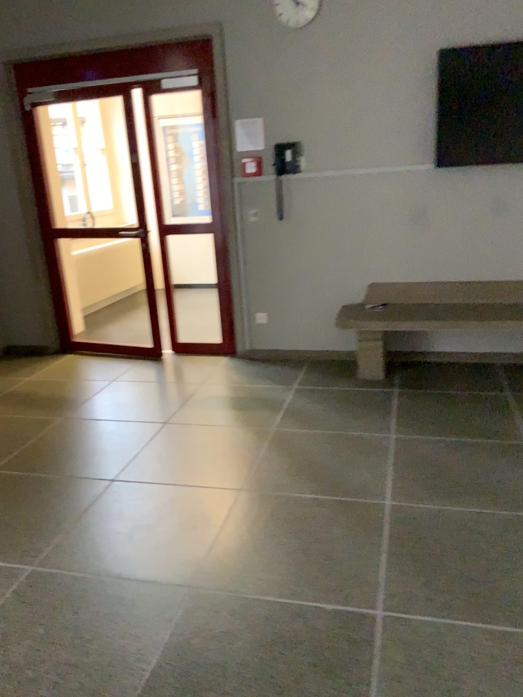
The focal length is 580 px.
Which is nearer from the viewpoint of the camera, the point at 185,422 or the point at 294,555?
the point at 294,555

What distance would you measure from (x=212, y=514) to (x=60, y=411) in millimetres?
1698

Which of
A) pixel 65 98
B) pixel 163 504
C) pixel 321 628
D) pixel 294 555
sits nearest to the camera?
pixel 321 628

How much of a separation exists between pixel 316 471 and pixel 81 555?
117cm

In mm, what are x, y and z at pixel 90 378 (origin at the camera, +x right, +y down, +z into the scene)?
(-1302, 288, 4398)

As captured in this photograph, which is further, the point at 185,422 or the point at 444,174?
the point at 444,174

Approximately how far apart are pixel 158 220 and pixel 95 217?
67 centimetres

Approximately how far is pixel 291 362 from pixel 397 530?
2231 mm

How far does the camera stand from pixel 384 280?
4270 mm

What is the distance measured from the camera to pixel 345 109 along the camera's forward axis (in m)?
3.99

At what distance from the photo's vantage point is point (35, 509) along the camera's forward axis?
2711mm

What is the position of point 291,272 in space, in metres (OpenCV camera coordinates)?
(0.24, -0.53, 4.45)

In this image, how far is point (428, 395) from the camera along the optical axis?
3730 mm

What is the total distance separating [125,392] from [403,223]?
7.62ft

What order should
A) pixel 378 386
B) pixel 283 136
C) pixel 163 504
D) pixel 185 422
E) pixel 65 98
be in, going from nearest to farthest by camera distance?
pixel 163 504 → pixel 185 422 → pixel 378 386 → pixel 283 136 → pixel 65 98

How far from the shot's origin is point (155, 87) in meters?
4.34

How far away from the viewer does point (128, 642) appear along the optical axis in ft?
6.24

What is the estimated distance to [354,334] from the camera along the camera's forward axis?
4.14m

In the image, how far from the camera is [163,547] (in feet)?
7.79

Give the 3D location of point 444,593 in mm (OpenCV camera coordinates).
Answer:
(643, 886, 2016)

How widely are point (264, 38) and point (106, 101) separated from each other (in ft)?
4.48

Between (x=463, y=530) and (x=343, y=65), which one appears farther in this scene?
(x=343, y=65)

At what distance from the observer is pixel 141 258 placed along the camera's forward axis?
468 cm
